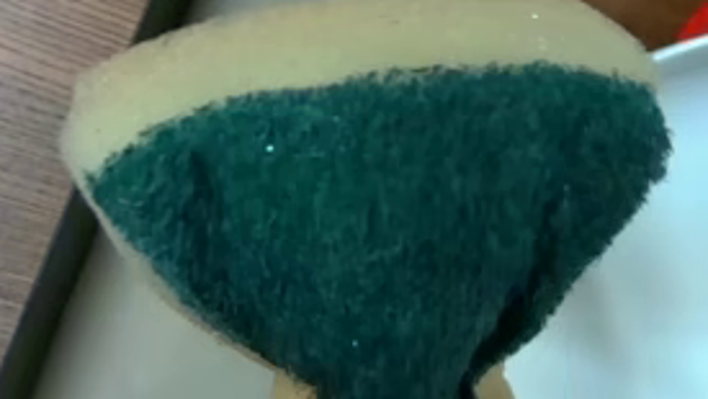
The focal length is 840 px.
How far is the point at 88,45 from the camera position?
0.942 feet

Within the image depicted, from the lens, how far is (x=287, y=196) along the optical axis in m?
0.08

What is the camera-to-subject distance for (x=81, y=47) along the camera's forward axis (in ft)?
0.94

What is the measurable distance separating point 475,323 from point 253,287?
0.071ft

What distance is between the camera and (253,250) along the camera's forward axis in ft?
0.26

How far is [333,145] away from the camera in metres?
0.07

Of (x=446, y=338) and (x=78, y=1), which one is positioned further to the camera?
(x=78, y=1)

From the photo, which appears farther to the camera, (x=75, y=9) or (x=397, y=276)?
(x=75, y=9)

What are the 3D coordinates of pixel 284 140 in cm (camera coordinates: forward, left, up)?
(7.5, 0.6, 0.5)

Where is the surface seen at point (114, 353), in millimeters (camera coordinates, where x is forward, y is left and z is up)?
(286, 79, -50)

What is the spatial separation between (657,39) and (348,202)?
0.28 metres

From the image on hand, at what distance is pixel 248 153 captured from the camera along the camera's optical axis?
75 millimetres

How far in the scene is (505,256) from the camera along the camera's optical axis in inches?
3.18

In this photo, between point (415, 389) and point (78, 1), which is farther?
point (78, 1)

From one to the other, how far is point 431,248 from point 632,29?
0.905 ft

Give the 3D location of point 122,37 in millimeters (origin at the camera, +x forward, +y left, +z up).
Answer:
(289, 80, 56)

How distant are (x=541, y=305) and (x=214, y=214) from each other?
0.110ft

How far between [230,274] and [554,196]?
1.25 inches

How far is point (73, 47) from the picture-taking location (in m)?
0.29

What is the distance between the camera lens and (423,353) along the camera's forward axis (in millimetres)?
81
